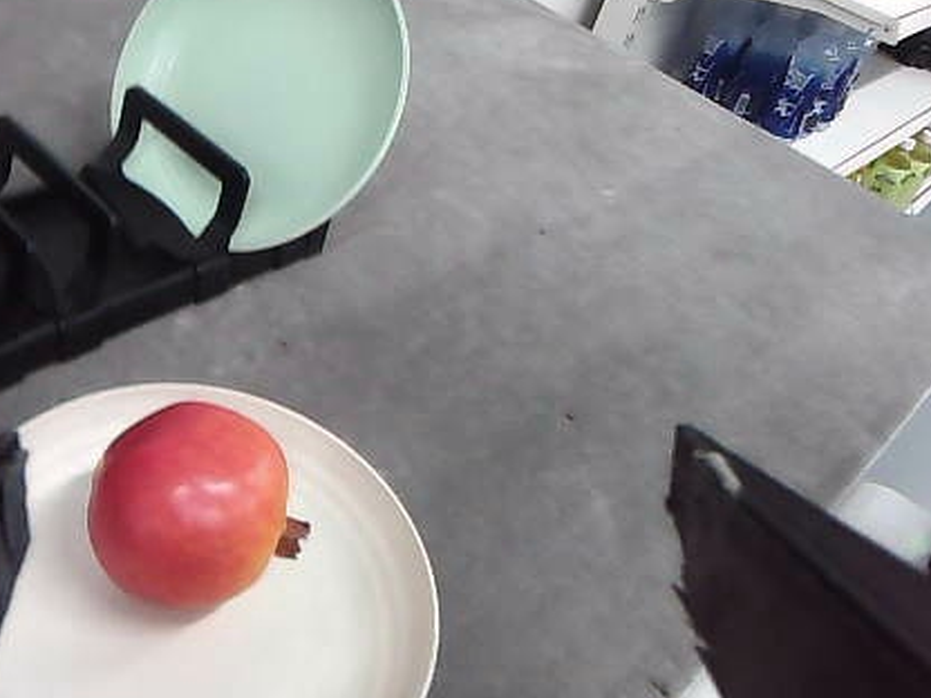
Q: If the plate at (325, 663) marks the destination, how far should the pomegranate at (189, 506) travel left/right, up/down and forward/back as the camera sees it? Round it.
A: Right 5 centimetres, then down 8 centimetres, then forward 4 centimetres.
Q: Is the gripper opening of 3.3 centimetres wide enough to fit around the pomegranate at (189, 506)?
A: No.
